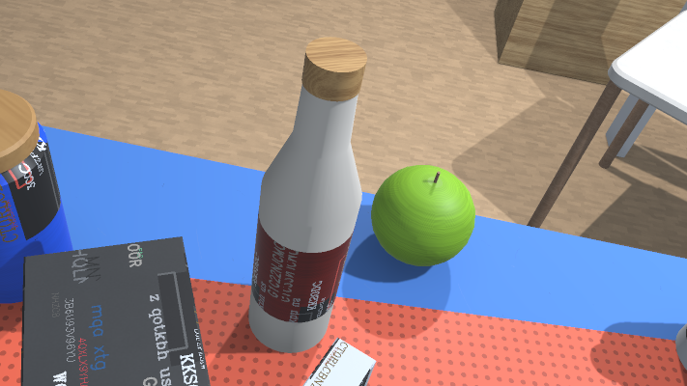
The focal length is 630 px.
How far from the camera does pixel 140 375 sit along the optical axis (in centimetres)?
19.6

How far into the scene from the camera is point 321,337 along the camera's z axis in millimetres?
453

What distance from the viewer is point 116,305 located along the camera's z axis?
212 mm

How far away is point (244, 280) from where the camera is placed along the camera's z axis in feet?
1.59

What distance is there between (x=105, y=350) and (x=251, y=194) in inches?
13.94

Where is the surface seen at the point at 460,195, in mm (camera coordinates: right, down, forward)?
(89, 2, 486)

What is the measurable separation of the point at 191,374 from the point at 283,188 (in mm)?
158

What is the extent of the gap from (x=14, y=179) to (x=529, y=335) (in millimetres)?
382

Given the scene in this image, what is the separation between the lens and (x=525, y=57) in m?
1.99

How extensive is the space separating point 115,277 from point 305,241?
0.492ft

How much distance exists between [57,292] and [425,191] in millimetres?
314

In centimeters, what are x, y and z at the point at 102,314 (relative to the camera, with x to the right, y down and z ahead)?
(-8.2, 4.1, 20.9)

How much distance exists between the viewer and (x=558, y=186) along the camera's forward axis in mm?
1392

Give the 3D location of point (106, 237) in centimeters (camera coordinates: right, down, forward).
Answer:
(-18.9, 3.6, 49.1)

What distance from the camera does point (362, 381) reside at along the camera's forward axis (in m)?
0.36

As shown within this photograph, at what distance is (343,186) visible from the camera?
345 millimetres

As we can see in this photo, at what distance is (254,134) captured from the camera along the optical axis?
1.60 metres
